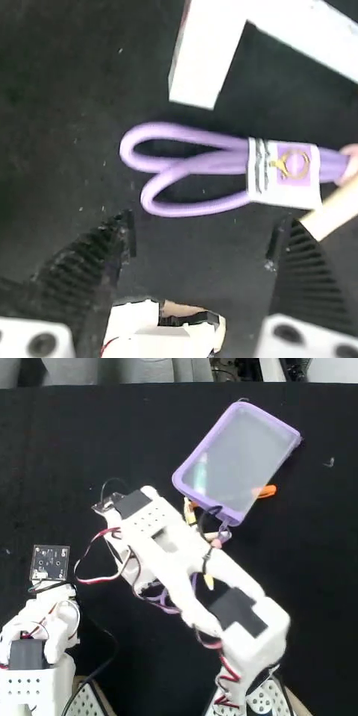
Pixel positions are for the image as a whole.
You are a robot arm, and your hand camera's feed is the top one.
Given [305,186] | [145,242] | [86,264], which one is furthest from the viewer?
[145,242]

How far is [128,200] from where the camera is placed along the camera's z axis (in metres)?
0.18

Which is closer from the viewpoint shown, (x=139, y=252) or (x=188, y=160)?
(x=188, y=160)

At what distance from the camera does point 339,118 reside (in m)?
0.14

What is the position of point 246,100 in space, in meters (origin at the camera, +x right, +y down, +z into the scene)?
(0.027, -0.031, 0.137)

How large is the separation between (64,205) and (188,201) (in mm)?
67

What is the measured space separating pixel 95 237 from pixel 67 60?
67 millimetres

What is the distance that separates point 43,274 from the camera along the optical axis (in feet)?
0.30

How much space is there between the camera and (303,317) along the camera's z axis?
0.08 m

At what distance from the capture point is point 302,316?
0.08 meters

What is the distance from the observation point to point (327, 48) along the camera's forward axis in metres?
0.10

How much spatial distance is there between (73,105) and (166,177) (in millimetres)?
51

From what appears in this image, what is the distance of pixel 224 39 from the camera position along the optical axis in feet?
0.34

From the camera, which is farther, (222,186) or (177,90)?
(222,186)

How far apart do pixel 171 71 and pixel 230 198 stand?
0.247ft

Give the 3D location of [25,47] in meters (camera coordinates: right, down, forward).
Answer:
(-0.057, -0.049, 0.121)

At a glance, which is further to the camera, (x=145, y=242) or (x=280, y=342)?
(x=145, y=242)

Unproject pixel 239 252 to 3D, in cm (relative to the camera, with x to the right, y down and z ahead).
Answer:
(3.6, 4.5, 20.9)

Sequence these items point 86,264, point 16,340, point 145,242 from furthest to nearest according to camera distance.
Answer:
1. point 145,242
2. point 86,264
3. point 16,340

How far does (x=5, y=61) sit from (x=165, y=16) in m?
0.06

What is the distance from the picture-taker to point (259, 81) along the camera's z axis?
0.13 meters

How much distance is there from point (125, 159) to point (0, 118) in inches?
2.25

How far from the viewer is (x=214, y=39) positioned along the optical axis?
103 millimetres
